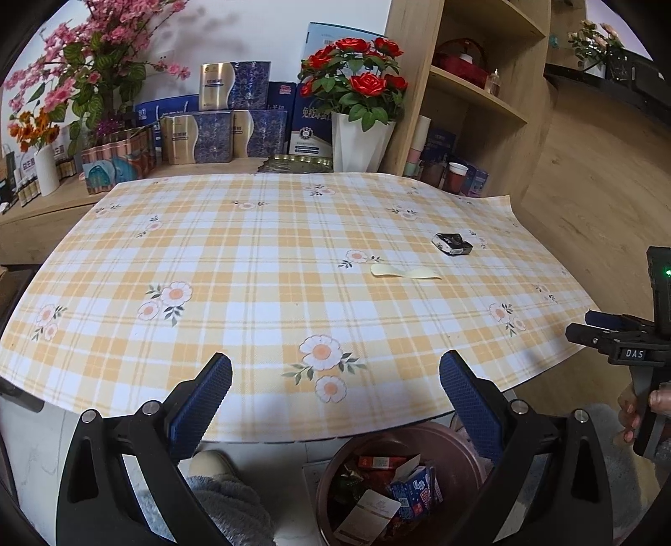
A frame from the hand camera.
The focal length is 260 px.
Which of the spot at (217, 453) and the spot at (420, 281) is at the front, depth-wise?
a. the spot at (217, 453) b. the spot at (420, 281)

b. the spot at (420, 281)

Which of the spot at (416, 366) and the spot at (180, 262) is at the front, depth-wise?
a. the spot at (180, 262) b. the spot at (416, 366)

b. the spot at (416, 366)

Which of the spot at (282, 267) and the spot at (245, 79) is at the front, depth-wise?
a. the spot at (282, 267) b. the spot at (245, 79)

a. the spot at (282, 267)

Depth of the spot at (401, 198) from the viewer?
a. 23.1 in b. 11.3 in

a. 23.1 in

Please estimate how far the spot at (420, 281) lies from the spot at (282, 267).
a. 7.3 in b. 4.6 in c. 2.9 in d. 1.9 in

a. 7.3 in

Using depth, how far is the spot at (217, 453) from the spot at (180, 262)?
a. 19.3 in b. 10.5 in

a. 19.3 in

